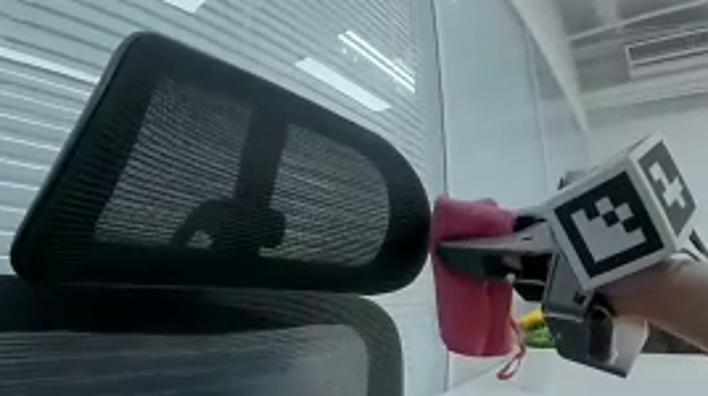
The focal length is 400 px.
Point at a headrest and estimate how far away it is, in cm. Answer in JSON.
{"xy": [191, 170], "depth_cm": 26.7}
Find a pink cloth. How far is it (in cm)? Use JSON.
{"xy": [474, 312], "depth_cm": 33.1}
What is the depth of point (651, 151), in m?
0.197
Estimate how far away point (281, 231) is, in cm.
34.1
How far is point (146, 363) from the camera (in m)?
0.294
